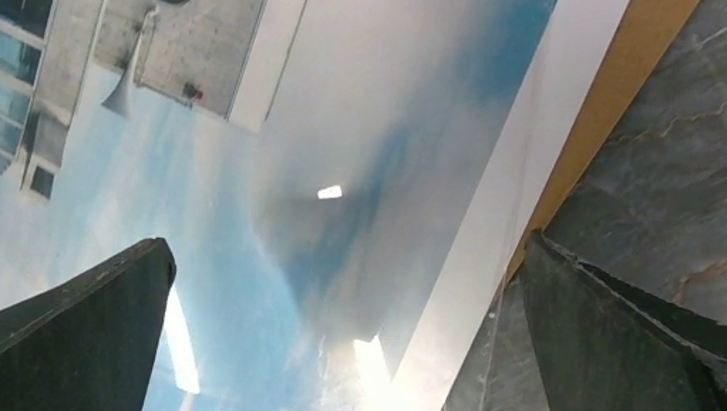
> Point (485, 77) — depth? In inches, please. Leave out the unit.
5.8
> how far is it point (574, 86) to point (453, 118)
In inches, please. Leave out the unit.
1.1
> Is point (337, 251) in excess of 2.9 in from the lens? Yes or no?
Yes.
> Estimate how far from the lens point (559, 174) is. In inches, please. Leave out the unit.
5.8
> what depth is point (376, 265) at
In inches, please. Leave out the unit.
6.5
